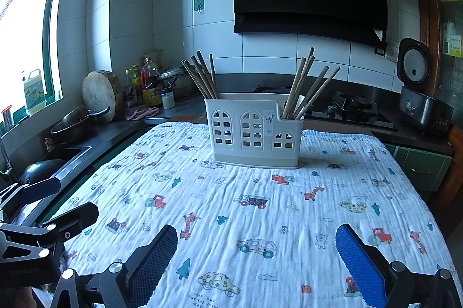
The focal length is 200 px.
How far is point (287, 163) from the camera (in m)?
0.404
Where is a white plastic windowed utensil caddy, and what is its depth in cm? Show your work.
Position in the image: (249, 135)
Endpoints: (209, 128), (301, 131)
Apparent span = sqrt((301 - 209)^2 + (131 - 128)^2) = 92 px
Physical span ≈ 18.5 cm
Depth = focal length * physical span / apparent span = 200 * 18.5 / 92 = 40.2 cm
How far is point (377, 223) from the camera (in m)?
0.269
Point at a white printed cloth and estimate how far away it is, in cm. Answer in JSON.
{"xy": [256, 284], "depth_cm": 20.3}
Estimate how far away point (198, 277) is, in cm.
20.8
